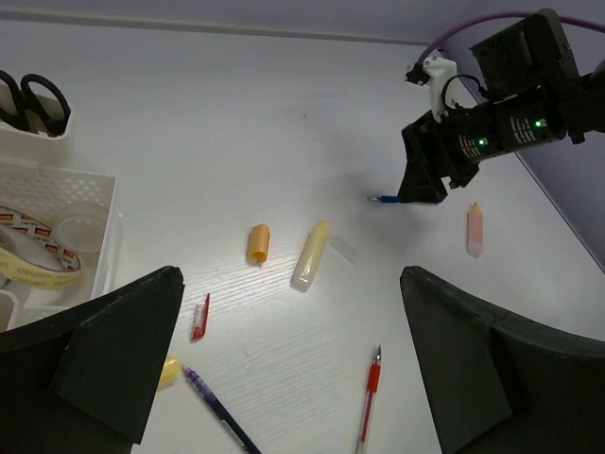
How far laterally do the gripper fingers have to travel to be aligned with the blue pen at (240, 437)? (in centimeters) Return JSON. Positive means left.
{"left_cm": 5.3}
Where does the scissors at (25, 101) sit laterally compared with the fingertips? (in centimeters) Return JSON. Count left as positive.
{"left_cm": 20.9}
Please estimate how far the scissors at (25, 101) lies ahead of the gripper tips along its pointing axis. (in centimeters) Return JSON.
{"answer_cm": 17.5}
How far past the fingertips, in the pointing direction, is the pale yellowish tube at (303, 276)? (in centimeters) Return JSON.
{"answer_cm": 15.5}
